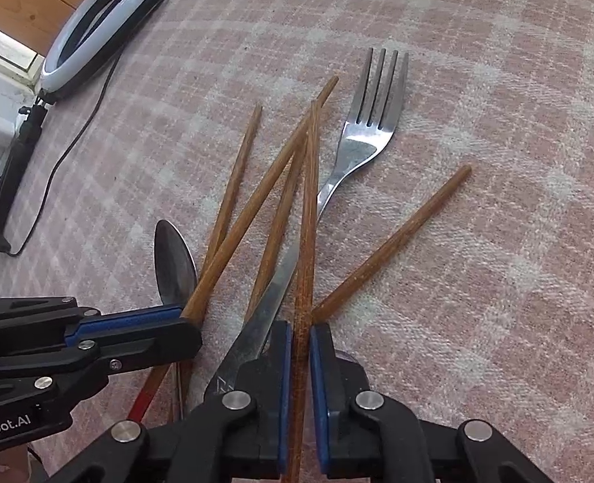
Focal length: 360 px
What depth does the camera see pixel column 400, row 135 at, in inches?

5.7 inches

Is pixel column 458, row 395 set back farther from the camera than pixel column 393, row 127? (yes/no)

No

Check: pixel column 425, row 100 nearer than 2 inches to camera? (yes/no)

No

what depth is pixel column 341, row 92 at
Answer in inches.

6.5 inches

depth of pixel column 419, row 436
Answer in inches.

2.6 inches

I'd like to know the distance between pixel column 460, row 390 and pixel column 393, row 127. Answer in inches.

4.4 inches

